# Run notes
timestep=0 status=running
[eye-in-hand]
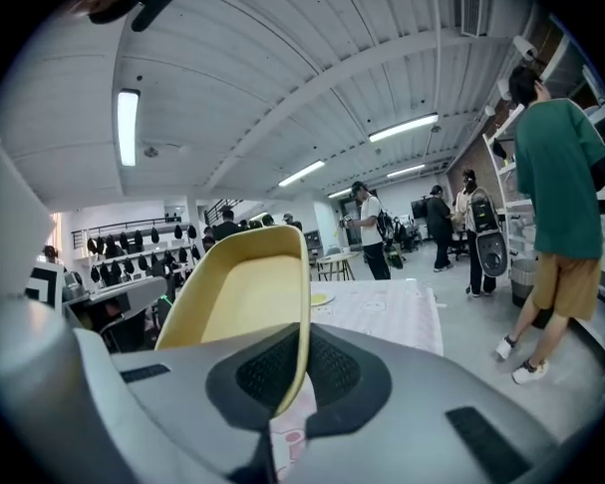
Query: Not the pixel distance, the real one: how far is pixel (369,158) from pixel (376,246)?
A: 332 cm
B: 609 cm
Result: A
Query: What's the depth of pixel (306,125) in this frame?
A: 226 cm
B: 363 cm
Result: A
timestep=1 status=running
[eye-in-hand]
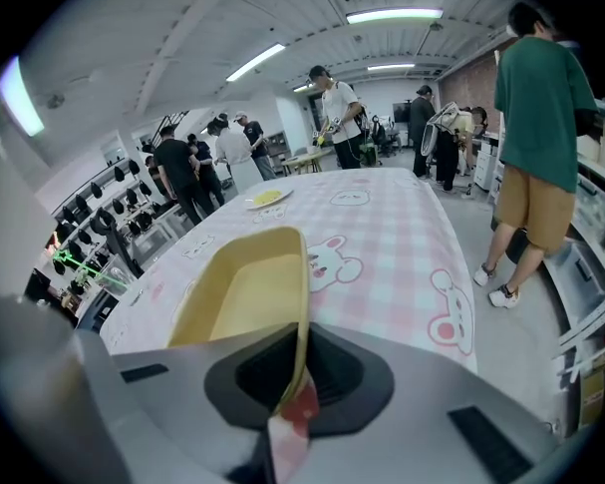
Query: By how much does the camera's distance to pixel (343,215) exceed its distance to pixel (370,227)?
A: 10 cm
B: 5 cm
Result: B
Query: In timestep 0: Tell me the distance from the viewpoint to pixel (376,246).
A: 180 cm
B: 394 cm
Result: A
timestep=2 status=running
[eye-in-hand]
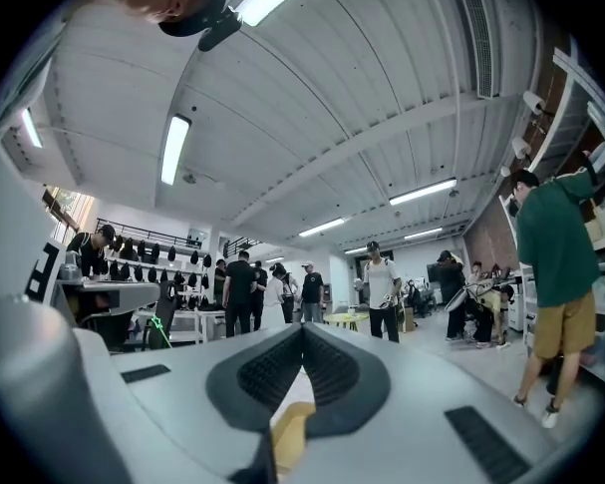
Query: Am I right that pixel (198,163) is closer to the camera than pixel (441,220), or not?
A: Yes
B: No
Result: A
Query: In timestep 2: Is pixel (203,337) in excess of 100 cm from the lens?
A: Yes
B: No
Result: A
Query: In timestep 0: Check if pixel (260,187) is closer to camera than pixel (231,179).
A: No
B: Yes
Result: A
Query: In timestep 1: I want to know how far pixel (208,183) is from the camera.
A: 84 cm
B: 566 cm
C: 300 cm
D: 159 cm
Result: C
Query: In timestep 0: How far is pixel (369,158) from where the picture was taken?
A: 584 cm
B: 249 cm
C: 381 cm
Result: C
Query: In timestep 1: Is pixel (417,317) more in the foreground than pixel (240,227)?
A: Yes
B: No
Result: A
